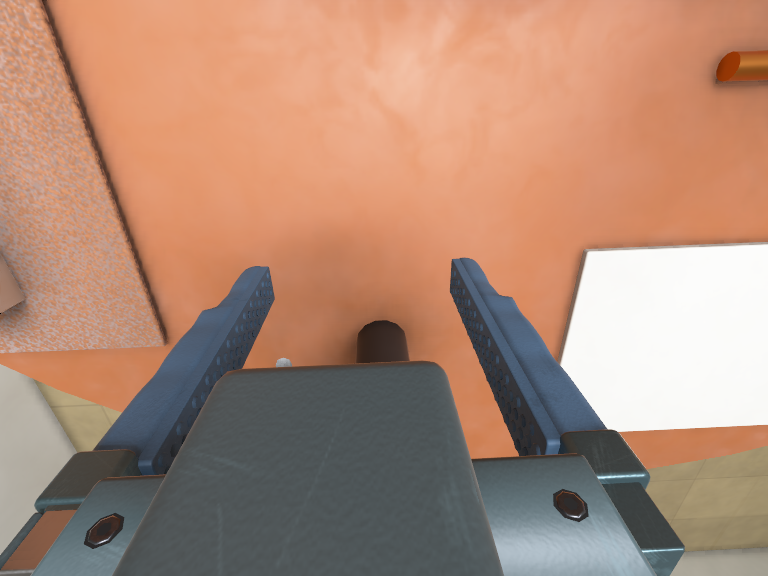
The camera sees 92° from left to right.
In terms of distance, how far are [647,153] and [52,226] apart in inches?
16.47

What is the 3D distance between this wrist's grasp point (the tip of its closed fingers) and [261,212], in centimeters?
13.6

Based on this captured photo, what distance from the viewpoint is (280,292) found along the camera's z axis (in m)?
0.297

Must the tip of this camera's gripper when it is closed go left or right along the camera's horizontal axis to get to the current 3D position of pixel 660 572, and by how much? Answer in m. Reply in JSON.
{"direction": "right", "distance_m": 0.056}

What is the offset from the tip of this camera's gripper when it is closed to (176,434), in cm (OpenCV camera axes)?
(-3.7, 3.8, -8.4)

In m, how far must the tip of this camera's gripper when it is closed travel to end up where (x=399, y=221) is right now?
0.116

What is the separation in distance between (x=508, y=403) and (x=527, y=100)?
216mm

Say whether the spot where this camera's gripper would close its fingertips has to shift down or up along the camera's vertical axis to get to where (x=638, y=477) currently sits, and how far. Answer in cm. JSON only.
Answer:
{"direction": "down", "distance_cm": 3.9}

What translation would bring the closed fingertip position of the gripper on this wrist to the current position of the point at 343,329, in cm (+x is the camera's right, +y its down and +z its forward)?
(-2.5, 4.0, 14.7)

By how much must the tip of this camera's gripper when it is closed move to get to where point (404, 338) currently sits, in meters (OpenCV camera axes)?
(0.027, 0.046, 0.138)

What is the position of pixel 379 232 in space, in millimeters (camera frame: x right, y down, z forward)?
(-3, -42, 277)

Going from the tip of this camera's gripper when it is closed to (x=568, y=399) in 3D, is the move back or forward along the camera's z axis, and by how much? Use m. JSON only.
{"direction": "back", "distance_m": 0.082}

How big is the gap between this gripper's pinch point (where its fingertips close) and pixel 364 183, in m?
0.115

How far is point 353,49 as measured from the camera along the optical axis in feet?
0.732

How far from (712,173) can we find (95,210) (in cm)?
43.6

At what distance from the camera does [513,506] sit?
0.177ft

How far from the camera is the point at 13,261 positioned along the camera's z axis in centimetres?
26.8

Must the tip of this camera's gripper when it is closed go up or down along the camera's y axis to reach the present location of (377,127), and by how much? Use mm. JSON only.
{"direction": "up", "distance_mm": 102}

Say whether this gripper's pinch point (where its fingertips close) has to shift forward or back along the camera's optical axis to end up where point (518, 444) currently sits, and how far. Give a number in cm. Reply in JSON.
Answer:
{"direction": "back", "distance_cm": 7.7}

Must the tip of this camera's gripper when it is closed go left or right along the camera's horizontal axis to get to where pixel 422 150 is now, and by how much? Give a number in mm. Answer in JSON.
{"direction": "right", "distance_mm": 36}
